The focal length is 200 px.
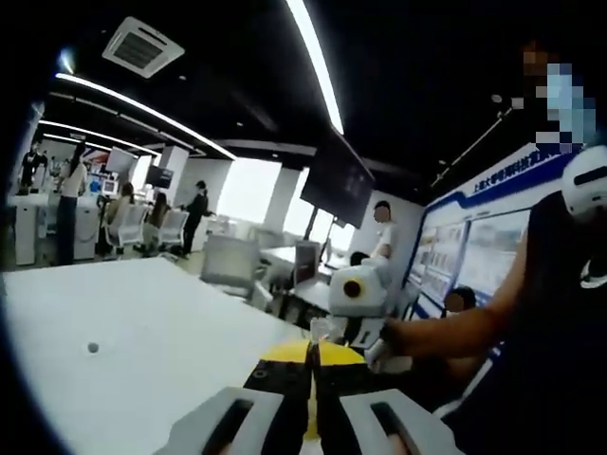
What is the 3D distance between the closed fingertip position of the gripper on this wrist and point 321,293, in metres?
0.919

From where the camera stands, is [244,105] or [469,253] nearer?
[469,253]

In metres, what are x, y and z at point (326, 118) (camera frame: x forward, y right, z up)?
(2.663, 0.194, 2.028)

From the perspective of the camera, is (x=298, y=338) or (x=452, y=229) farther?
(x=452, y=229)

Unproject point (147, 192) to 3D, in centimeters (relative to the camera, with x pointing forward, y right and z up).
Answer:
(245.6, -285.9, 94.2)

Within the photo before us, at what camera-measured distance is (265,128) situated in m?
3.379

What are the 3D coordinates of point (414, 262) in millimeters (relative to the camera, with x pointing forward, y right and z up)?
(3572, 1963, -280)

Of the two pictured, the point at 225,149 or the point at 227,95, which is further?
the point at 225,149

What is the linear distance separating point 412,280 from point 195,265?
3886mm

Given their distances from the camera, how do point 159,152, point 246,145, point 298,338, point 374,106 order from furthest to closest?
point 159,152
point 246,145
point 374,106
point 298,338

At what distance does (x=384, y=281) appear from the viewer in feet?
0.795

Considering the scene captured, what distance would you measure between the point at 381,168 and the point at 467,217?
1.818 metres

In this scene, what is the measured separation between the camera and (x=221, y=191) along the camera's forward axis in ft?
16.798

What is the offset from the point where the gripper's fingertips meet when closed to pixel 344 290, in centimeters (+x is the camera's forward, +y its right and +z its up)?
(11.5, 4.0, -0.2)

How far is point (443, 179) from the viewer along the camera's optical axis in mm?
2808

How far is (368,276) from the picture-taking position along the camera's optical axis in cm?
23.2

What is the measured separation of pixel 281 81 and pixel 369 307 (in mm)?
2832

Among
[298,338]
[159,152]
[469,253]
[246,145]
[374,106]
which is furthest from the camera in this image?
[159,152]

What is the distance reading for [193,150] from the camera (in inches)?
187.83

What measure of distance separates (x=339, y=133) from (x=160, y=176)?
131.21 inches

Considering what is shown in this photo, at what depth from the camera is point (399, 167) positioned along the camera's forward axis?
322.7cm

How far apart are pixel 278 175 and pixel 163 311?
4.916m

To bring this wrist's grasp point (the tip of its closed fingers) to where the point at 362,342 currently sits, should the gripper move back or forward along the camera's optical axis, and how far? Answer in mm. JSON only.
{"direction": "forward", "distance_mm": 88}

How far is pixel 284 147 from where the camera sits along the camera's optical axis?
12.749 feet

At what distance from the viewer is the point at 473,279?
1485mm

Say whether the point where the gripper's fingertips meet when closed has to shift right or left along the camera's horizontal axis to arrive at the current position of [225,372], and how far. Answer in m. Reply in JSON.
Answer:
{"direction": "left", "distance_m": 0.233}

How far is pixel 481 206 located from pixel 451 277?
36.11 inches
